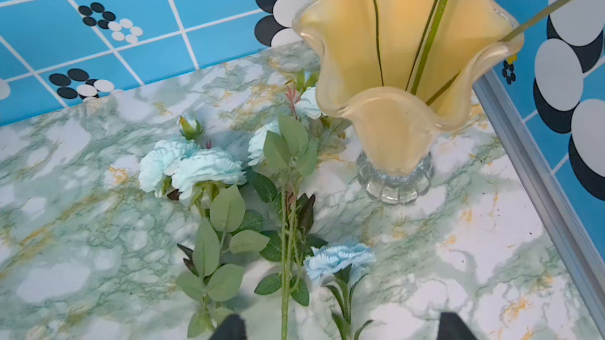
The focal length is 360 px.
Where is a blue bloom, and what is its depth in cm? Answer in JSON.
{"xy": [341, 255], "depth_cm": 33.4}
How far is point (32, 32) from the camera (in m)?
0.444
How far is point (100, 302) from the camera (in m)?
0.393
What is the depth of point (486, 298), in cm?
35.6
